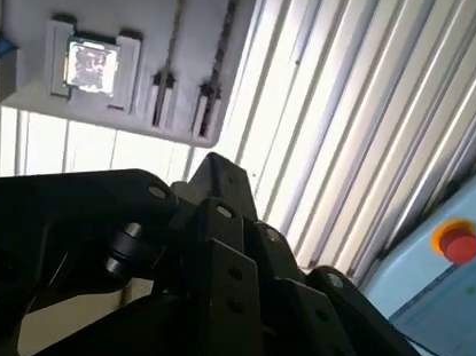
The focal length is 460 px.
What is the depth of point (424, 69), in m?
0.35
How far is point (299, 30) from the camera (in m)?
0.33
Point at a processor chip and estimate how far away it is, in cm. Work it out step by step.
Pixel: (92, 66)
Edge pixels: (87, 92), (95, 41)
Apparent span = sqrt((95 - 87)**2 + (92 - 41)**2) = 52 px
True span ~ 3.6 cm
Depth = focal length * true span / apparent span = 460 * 3.6 / 52 = 31.8 cm
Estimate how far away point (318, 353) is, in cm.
7.9
